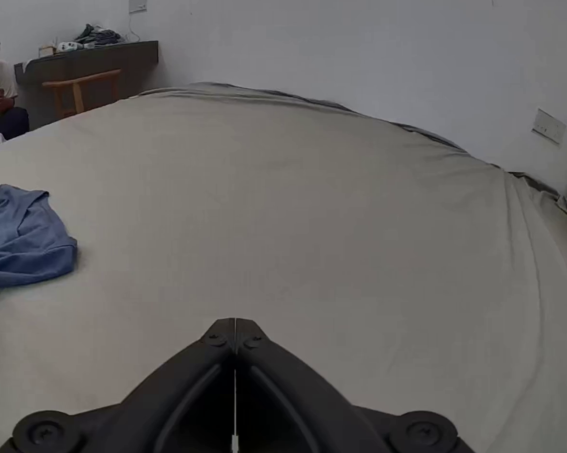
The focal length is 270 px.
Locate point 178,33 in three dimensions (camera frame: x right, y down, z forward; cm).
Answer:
(-53.8, -106.2, 117.0)

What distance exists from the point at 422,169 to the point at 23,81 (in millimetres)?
2112

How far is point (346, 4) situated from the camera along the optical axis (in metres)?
0.85

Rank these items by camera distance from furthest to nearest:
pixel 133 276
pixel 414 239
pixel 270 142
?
pixel 270 142 > pixel 414 239 > pixel 133 276

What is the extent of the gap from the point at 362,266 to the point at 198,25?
55.91 inches

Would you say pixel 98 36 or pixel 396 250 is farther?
pixel 98 36

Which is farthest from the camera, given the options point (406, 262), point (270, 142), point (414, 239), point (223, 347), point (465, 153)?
point (465, 153)

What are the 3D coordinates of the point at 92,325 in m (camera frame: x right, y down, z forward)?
(-0.189, 0.106, 0.219)

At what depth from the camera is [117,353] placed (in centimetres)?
20.6

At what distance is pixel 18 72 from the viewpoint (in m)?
0.96

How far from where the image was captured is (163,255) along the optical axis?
0.32 meters

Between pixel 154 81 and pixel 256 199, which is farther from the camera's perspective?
pixel 154 81

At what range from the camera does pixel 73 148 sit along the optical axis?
1.718ft

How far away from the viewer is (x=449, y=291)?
341 millimetres

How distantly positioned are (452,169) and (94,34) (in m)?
1.99

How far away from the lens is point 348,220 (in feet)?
1.43

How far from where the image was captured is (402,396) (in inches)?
8.73

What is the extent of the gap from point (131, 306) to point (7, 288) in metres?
0.18

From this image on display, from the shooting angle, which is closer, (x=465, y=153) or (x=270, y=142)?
(x=270, y=142)

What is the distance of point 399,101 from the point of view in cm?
100.9

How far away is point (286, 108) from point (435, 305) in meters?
0.86

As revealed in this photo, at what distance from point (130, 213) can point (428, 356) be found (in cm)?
44.0

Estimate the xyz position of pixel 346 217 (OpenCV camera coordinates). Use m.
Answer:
(0.104, -0.015, 0.444)
